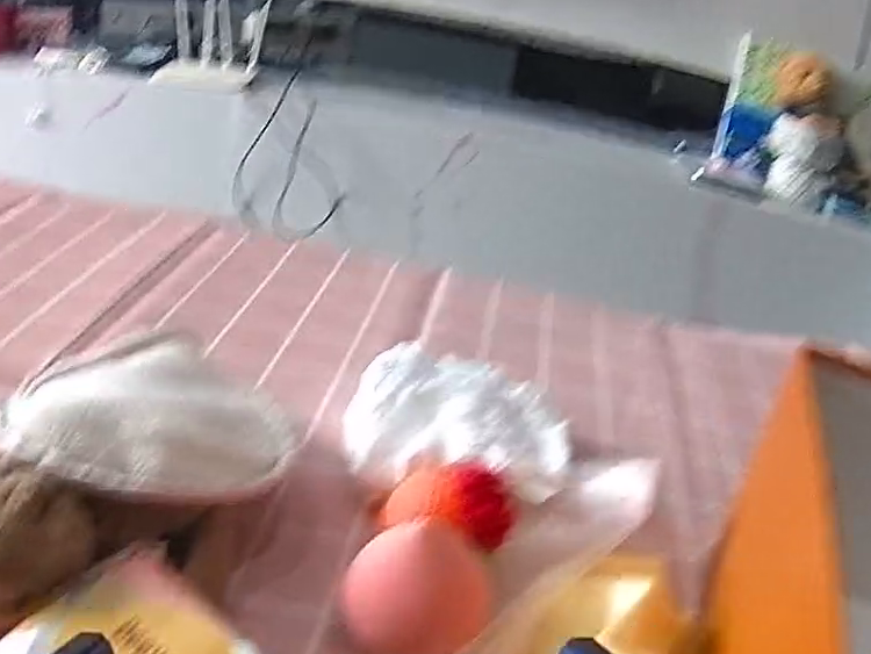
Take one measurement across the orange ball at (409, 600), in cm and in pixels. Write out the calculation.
Real size ≈ 5.3 cm
Endpoints: (360, 645), (471, 546)
Apparent size = √((471 − 360)² + (645 − 546)²) = 149 px
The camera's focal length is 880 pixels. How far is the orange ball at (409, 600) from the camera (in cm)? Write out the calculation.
Distance = focal length × real size ÷ apparent size = 880 × 5.3 ÷ 149 = 31.3 cm
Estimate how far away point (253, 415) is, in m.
0.375
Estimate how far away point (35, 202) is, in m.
0.684
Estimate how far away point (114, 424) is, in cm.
32.7
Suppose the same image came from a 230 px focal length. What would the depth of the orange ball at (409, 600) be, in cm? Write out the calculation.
Distance = focal length × real size ÷ apparent size = 230 × 5.3 ÷ 149 = 8.2 cm
